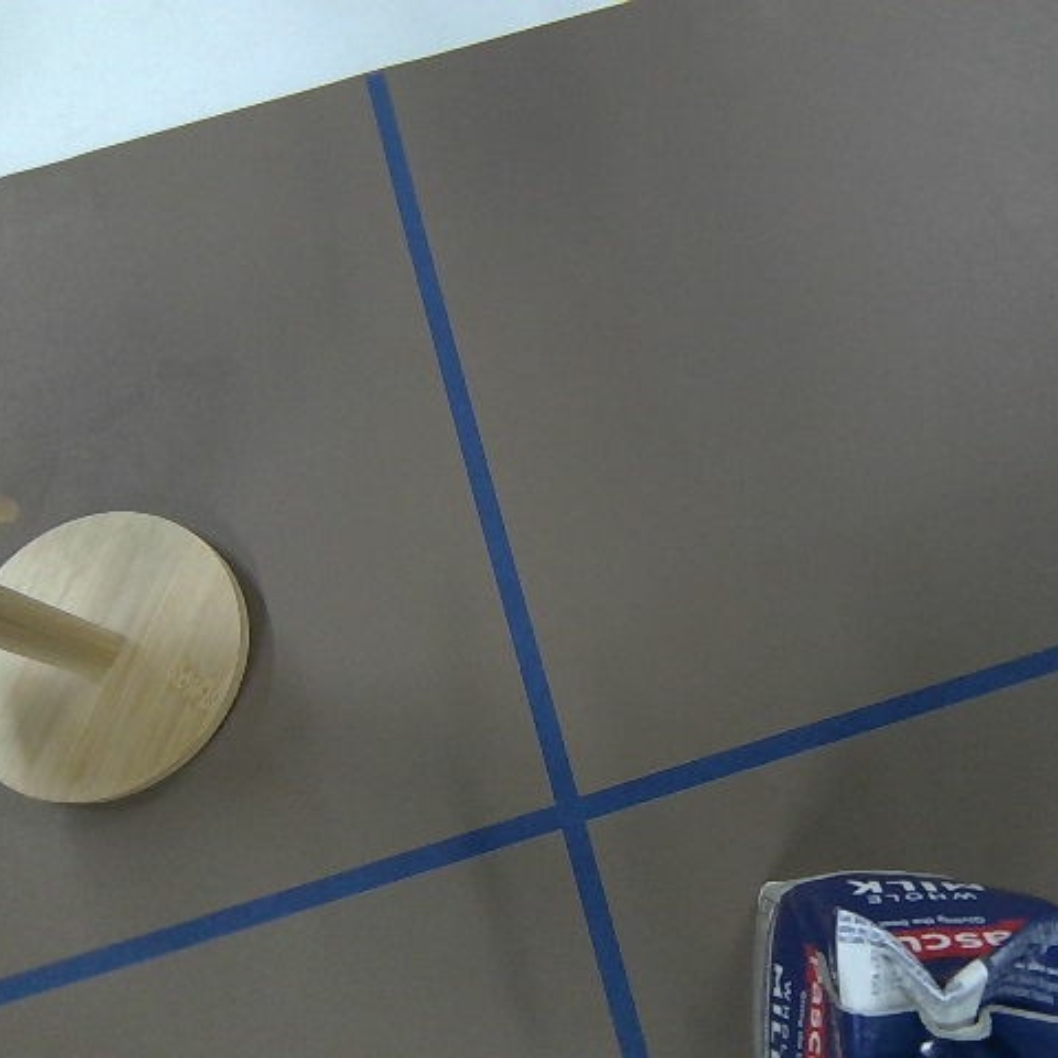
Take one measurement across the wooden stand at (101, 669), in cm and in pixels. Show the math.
True span ≈ 12.7 cm
Opposite edges: (101, 514), (101, 801)
Span in pixels = 801 - 514 = 287 px
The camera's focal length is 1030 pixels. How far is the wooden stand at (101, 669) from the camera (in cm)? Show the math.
Distance = focal length * true span / span in pixels = 1030 * 12.7 / 287 = 45.6 cm
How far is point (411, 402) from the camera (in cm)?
48.9
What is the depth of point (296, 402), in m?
0.492
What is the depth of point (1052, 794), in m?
0.421
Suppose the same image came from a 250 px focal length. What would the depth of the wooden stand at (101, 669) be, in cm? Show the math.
Distance = focal length * true span / span in pixels = 250 * 12.7 / 287 = 11.1 cm
